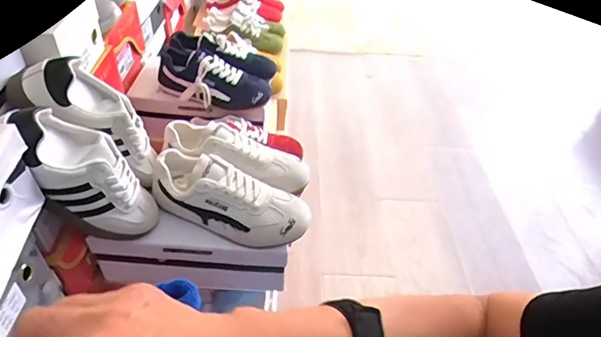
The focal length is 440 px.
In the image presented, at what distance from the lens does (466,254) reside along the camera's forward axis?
1.370m

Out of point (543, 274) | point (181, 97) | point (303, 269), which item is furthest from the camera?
point (543, 274)

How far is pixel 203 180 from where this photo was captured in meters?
0.587

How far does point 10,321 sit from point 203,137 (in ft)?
1.078

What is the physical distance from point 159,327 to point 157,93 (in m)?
0.719

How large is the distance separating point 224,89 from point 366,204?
0.677 metres

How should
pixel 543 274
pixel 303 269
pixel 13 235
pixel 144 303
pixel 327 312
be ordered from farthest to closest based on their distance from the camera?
pixel 543 274
pixel 303 269
pixel 13 235
pixel 327 312
pixel 144 303

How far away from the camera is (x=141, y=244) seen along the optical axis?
614mm

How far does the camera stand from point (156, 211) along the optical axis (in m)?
0.611

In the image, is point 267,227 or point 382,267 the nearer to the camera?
point 267,227

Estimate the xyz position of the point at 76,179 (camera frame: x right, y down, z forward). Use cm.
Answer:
(-25.2, 1.2, 49.1)

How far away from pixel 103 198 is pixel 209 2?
3.255ft

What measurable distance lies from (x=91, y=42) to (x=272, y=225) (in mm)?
392

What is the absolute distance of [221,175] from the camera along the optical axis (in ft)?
1.965

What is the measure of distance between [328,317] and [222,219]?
34.1 centimetres

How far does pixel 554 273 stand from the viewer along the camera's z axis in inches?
52.67

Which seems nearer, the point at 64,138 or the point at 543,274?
the point at 64,138

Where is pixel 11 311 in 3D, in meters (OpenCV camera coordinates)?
(-0.306, 0.152, 0.462)

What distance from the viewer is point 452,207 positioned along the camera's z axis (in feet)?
4.571

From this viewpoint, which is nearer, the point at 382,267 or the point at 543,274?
the point at 382,267

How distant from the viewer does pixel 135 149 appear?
603mm

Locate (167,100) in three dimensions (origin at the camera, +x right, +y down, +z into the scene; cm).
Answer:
(-26.7, -13.7, 87.3)

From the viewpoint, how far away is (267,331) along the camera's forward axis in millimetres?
249
